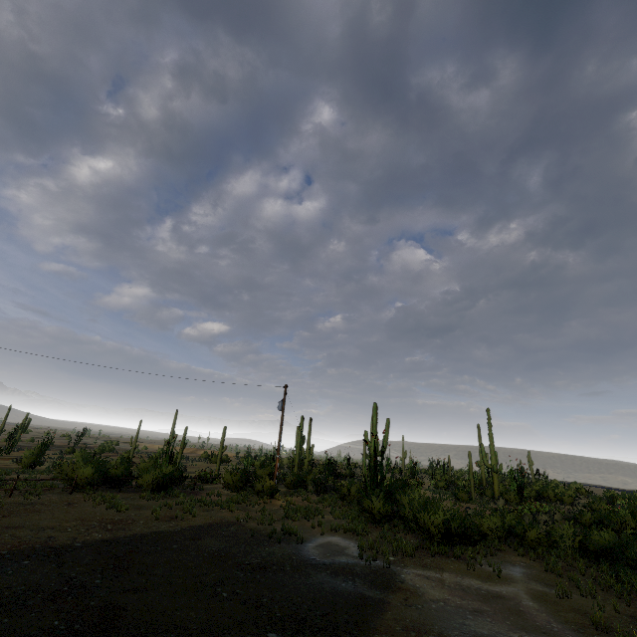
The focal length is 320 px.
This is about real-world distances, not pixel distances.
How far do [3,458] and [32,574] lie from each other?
52019 millimetres

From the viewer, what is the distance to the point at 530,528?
16266 mm

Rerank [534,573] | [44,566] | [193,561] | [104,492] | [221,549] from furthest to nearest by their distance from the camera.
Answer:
[104,492] → [534,573] → [221,549] → [193,561] → [44,566]

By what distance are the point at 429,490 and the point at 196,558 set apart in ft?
130

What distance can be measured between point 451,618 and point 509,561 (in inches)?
311

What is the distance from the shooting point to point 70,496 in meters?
16.4

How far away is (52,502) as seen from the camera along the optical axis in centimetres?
1509

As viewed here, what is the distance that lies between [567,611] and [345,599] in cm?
650

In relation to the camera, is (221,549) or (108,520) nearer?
(221,549)

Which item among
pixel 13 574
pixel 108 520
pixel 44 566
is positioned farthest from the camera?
pixel 108 520

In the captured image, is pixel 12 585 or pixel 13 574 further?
pixel 13 574

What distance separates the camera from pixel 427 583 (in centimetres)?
1012

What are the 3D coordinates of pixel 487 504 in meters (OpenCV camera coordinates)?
(16.67, 18.34, 31.47)

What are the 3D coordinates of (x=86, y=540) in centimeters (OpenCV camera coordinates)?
(-768, 736, 1053)

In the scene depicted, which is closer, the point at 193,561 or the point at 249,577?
the point at 249,577

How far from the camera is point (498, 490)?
34031mm

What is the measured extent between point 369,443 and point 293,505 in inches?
311

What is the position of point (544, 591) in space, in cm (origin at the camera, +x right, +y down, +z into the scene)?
(745, 899, 1048)

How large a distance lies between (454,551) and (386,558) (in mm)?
4052

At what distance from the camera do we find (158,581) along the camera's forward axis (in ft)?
26.4

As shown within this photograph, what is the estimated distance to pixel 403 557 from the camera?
12.6 meters

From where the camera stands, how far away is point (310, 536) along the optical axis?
14203 millimetres

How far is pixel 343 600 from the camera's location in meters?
8.19
